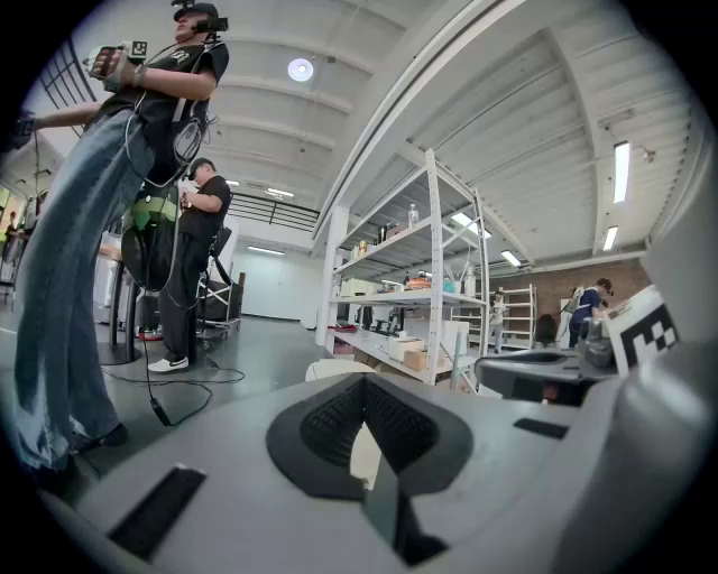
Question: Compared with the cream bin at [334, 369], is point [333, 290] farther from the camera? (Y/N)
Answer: Y

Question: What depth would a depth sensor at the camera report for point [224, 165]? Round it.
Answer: 4.4 metres

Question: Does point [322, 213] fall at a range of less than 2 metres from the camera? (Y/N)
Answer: N

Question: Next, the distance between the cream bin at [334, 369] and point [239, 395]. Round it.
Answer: 0.8 metres

